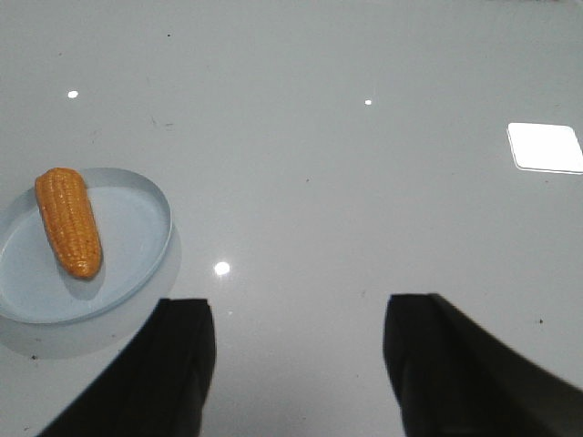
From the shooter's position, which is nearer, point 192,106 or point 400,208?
point 400,208

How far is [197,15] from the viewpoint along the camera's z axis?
2.419 ft

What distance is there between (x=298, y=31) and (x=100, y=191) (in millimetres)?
396

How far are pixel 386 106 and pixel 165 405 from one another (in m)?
0.55

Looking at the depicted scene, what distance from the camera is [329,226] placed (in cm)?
45.8

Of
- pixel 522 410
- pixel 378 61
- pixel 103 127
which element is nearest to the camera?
pixel 522 410

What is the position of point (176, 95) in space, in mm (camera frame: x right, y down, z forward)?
(-151, -152, 606)

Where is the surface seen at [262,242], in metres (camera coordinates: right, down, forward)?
(-0.026, 0.035, 0.447)

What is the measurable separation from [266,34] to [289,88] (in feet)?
0.47

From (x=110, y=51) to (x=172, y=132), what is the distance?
22.0cm

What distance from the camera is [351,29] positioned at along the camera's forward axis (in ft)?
2.31

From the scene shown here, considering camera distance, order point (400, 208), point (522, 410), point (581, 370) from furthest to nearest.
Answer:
point (400, 208), point (581, 370), point (522, 410)

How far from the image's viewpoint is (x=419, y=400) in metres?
0.09

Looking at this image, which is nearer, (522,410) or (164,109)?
(522,410)

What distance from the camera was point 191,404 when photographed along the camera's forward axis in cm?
8.6

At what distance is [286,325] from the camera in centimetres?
39.1

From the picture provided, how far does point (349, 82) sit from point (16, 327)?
477mm

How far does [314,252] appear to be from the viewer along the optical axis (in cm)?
43.8

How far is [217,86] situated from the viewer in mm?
617

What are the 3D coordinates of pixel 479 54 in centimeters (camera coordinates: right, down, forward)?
(27.5, -22.2, 65.2)

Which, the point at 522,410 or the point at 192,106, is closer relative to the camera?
the point at 522,410

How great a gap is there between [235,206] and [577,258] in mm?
337

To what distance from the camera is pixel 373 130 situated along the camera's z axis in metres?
0.55
